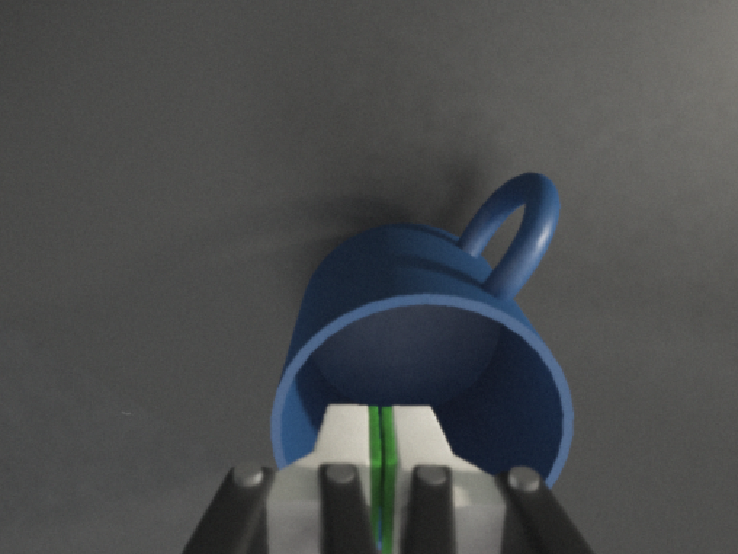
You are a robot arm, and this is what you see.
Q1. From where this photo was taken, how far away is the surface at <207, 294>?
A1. 24.8 cm

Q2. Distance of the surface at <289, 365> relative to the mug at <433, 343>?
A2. 10.2 cm

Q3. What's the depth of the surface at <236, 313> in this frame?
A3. 25.1 cm

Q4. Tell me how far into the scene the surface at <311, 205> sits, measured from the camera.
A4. 23.7 cm

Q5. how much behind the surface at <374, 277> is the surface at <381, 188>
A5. 5.7 cm

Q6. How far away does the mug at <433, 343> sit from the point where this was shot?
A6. 25.2 cm

